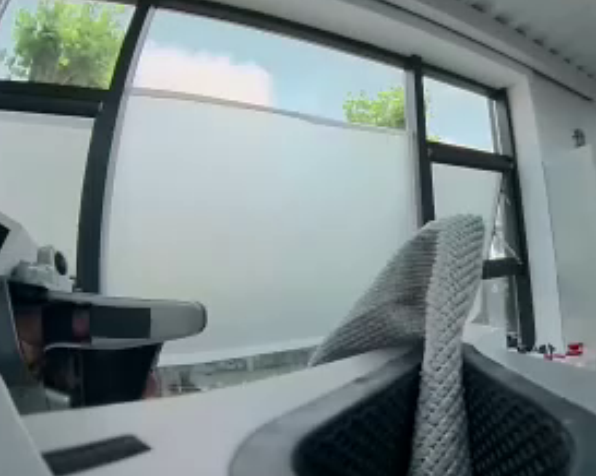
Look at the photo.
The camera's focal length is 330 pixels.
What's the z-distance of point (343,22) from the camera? Around 69.0 inches.
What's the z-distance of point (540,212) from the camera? Around 74.4 inches.
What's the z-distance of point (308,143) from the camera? Around 72.9 inches.
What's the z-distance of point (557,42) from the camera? Around 69.2 inches.
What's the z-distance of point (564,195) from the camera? Around 66.4 inches.
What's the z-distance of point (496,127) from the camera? Around 85.8 inches.
